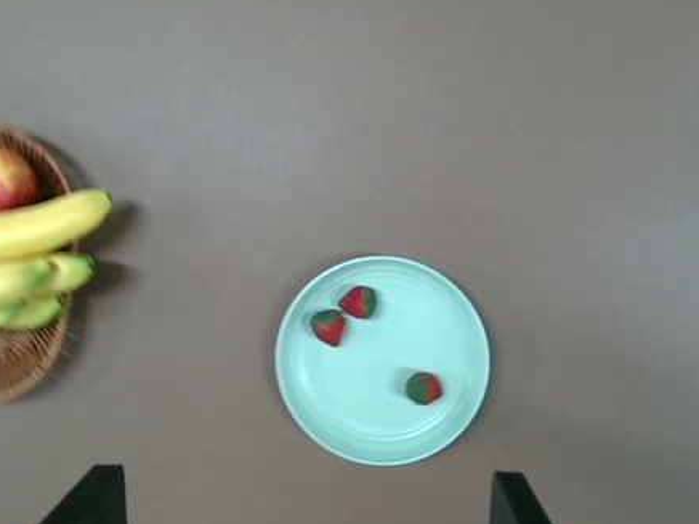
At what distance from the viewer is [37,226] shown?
0.555m

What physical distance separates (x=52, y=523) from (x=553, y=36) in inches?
22.80

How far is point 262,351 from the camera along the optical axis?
0.616 meters

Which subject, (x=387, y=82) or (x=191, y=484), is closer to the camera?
(x=387, y=82)

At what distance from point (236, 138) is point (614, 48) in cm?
36.3

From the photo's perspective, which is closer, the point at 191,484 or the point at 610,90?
the point at 610,90

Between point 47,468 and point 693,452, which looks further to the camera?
point 47,468

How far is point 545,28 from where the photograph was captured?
575 millimetres

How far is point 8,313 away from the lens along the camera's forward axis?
56.6 centimetres

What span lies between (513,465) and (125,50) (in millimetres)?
556

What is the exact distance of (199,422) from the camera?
62.6 cm

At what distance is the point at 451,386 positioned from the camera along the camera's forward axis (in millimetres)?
590

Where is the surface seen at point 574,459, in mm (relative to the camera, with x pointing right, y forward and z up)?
(216, 591, -189)

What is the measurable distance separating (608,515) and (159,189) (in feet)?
1.771

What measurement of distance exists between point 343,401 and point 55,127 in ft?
1.307

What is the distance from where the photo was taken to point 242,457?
2.046 ft

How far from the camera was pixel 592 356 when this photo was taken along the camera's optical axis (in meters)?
0.585

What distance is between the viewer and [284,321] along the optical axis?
1.932 feet

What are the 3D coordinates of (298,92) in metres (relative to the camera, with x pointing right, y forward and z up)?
(-0.049, 0.599, 0.163)

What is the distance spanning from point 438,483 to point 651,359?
0.769 feet

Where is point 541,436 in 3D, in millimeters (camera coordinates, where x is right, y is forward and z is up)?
(184, 594, -168)
